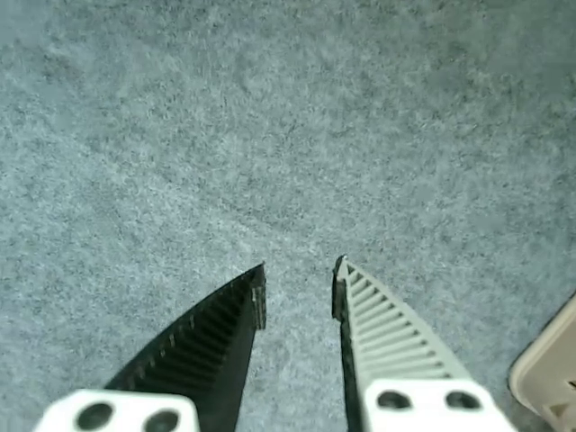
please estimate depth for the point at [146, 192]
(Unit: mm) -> 202mm
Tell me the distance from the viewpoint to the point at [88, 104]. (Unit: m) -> 0.195m
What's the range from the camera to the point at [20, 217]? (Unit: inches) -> 8.1in
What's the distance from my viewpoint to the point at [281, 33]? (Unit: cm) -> 18.9cm
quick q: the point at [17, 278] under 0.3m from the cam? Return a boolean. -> True
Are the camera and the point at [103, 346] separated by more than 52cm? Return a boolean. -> False
